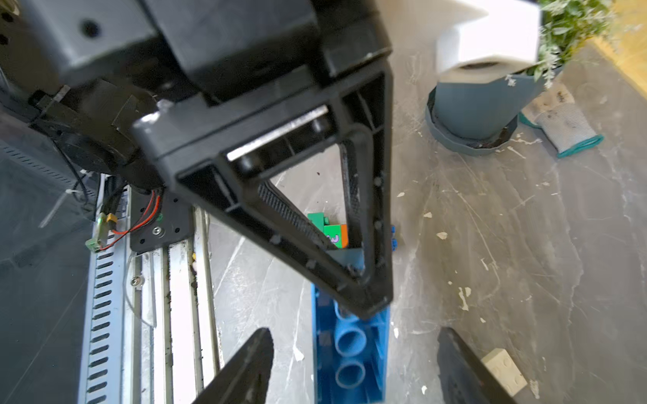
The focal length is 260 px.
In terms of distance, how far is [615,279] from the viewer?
278 mm

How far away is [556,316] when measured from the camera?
0.887ft

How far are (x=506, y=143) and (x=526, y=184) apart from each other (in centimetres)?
6.6

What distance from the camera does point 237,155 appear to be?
67 millimetres

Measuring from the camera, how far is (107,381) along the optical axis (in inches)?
11.44

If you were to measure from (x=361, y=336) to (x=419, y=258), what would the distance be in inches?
8.34

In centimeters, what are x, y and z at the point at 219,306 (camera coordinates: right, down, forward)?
(-11.5, 11.0, 31.0)

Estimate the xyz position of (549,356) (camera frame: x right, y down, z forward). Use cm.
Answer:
(24.1, 15.4, 25.7)

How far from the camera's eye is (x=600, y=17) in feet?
0.638

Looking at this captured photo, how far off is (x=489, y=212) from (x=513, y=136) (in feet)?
0.427

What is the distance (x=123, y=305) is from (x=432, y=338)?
346 millimetres

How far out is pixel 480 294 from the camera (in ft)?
0.941

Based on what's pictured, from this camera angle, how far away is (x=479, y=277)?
0.294m

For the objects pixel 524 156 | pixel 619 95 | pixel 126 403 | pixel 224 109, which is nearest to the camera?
pixel 224 109

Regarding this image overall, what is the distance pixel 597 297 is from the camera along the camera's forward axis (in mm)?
272

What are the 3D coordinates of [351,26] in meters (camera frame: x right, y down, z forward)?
(0.007, -0.040, 0.062)

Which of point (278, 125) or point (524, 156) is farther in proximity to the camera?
point (524, 156)

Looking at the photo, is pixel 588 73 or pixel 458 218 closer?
pixel 458 218

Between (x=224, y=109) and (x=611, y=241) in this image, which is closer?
(x=224, y=109)

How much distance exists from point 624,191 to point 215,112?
50.7 centimetres

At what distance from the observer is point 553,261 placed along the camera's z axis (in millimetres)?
292

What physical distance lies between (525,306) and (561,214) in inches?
5.17

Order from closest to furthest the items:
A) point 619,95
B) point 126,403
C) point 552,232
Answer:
point 126,403
point 552,232
point 619,95
